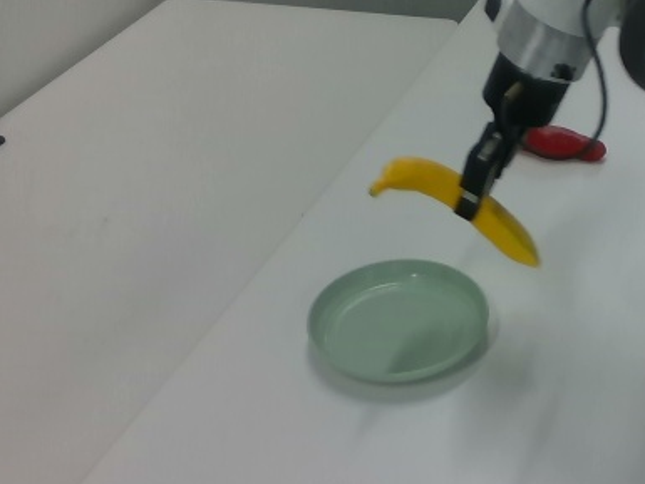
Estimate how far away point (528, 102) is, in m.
0.938
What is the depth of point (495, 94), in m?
0.948
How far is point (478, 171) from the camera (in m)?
0.966
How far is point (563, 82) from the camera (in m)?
0.951
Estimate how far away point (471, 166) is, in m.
0.962
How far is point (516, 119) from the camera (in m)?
0.948
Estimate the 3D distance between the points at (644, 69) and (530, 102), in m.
0.146
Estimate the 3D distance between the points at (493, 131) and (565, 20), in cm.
13.1
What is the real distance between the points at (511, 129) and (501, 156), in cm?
3.9
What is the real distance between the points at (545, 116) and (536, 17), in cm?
10.1
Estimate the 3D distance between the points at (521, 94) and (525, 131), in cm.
7.1
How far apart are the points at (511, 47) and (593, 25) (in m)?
0.075
